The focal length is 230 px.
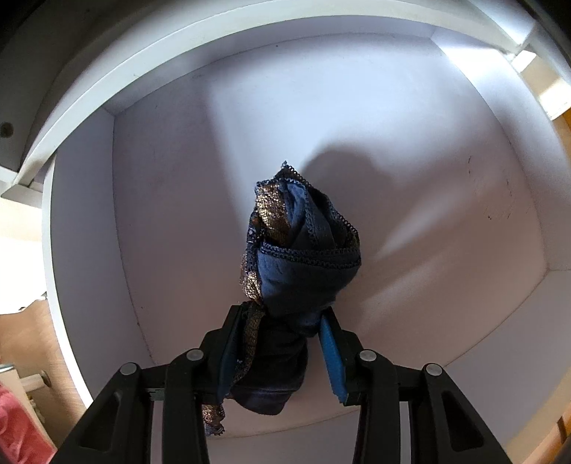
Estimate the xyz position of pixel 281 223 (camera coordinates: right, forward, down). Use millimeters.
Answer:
(-2, 90, -3)

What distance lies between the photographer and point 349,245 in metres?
0.091

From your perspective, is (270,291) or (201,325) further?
(201,325)

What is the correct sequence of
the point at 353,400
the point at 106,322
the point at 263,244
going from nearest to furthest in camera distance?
the point at 353,400 → the point at 263,244 → the point at 106,322

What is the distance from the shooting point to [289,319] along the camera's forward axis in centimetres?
9.3

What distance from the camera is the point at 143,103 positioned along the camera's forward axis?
0.161m

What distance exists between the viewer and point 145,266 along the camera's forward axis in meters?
0.148

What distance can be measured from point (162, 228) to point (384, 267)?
15.6cm

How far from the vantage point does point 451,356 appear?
12.2 centimetres

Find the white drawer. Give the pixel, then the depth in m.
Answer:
(171, 216), 0.150 m

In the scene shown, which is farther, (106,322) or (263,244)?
(106,322)

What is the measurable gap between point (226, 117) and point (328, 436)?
25.2 cm

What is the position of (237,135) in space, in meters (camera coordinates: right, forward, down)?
(-0.034, 0.148, -0.069)

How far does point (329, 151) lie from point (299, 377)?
0.136 metres

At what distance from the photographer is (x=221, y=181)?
5.76 inches

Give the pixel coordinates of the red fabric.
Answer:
[12,430]

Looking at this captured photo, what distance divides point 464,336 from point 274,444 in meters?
0.175

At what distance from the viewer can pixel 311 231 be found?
86 millimetres

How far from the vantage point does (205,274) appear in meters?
0.144
